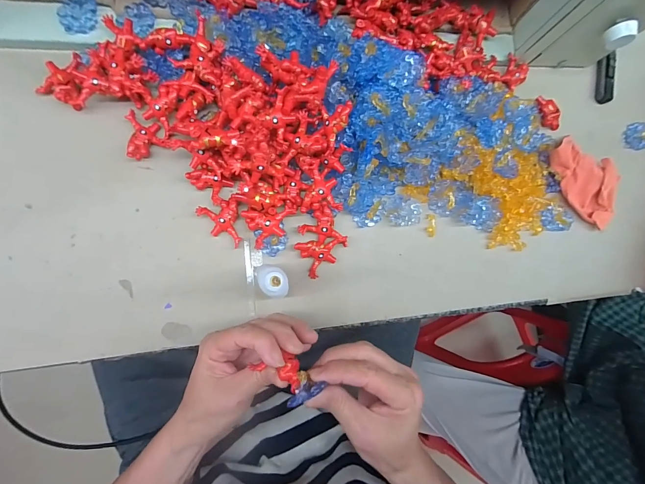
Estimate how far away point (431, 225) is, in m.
0.341
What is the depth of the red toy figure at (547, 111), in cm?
37.4
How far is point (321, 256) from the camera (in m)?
0.312
